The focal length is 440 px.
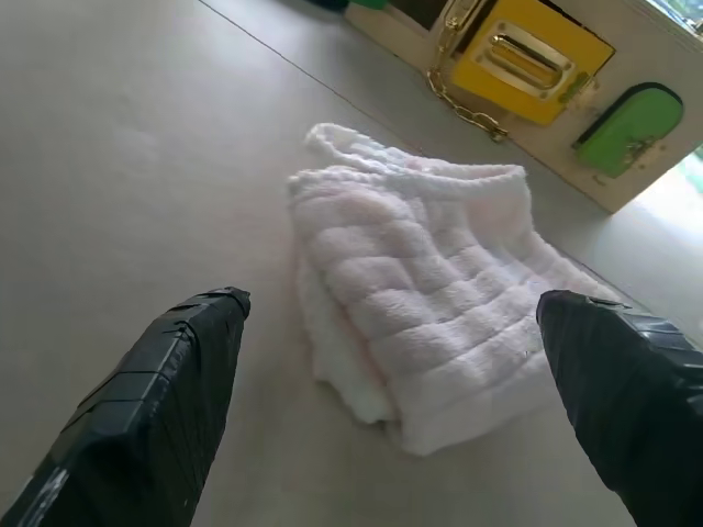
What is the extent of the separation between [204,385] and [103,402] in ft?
0.062

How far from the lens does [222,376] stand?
0.085 m

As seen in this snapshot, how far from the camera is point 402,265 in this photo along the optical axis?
0.145 metres

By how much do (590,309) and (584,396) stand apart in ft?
0.054

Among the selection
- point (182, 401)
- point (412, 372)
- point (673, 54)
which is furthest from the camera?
point (673, 54)

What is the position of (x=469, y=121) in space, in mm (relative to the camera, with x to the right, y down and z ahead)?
(106, -123, 372)

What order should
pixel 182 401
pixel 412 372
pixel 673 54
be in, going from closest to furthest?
1. pixel 182 401
2. pixel 412 372
3. pixel 673 54

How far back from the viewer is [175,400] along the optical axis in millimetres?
64

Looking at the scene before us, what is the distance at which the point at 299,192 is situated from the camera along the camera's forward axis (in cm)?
15.0

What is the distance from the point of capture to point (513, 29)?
1.023 ft

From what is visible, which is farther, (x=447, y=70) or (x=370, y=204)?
(x=447, y=70)

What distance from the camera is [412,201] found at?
170 mm

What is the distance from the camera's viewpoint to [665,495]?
0.061 m

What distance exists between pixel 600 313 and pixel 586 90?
12.70 inches

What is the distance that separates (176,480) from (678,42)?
39.1 centimetres

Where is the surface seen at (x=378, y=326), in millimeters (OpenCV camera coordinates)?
(10, 19, 130)

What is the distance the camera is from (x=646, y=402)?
0.065 m

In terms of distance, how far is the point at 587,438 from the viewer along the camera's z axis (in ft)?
0.257

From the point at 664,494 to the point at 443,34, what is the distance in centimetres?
35.9

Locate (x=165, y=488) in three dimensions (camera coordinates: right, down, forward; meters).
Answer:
(-0.026, 0.032, 0.061)

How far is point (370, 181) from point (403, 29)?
26.2 cm

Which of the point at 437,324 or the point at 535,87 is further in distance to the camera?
the point at 535,87
